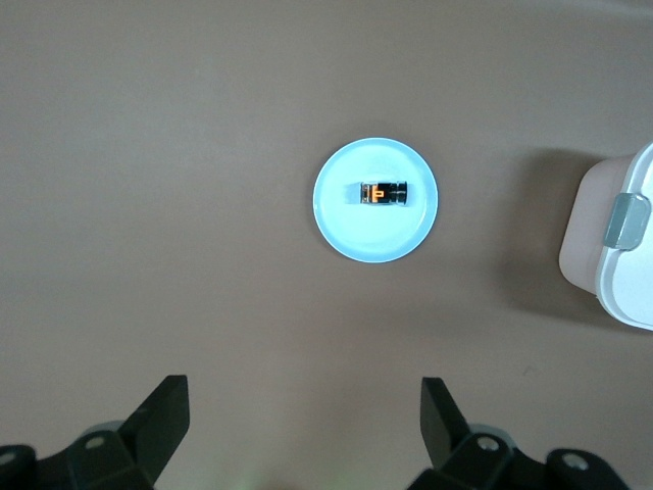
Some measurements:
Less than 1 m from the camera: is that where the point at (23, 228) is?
yep

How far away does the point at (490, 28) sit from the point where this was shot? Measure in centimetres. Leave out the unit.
57.6

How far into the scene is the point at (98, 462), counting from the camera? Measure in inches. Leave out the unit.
3.8

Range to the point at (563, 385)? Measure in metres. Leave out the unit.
0.652

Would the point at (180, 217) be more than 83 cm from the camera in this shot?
nope

